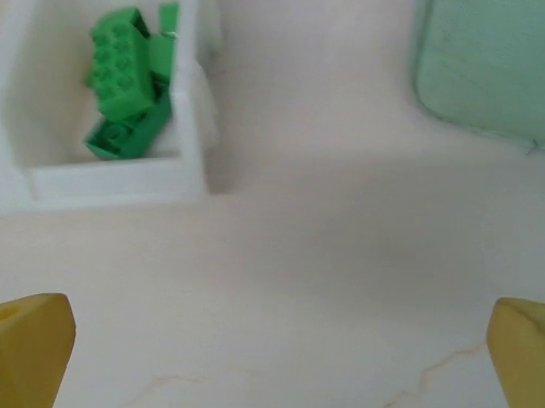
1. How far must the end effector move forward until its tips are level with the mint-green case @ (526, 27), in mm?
138 mm
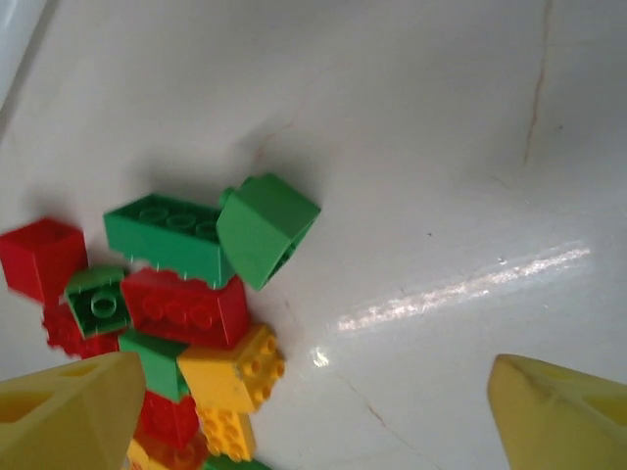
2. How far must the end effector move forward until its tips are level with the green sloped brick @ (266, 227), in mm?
58 mm
